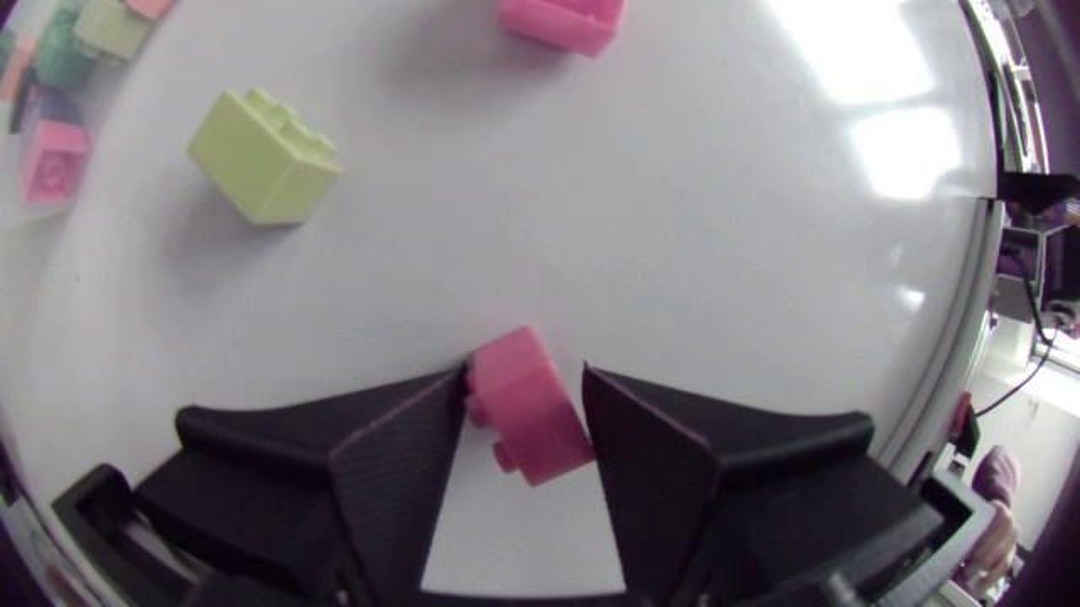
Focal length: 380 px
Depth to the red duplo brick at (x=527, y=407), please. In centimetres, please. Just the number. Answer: 9.2
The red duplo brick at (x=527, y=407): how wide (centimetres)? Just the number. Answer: 2.2
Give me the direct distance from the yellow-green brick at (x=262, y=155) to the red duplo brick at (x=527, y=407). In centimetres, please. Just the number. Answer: 8.7
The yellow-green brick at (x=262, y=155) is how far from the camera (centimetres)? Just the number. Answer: 6.8
